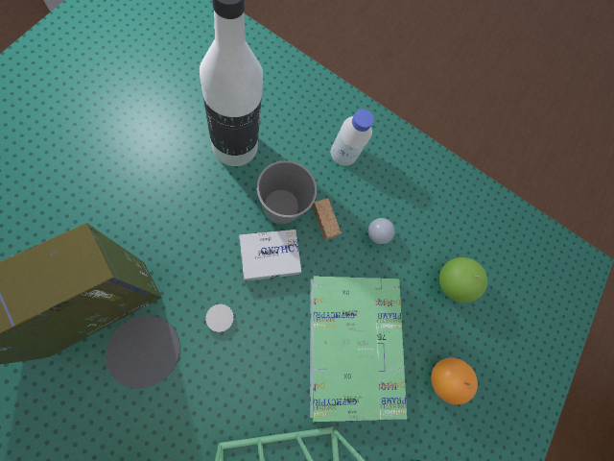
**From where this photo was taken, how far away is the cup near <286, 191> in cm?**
approx. 62 cm

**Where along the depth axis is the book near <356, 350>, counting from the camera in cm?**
approx. 55 cm

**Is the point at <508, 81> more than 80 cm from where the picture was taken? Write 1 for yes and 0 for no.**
1

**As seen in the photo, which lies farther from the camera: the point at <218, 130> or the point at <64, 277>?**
the point at <218, 130>

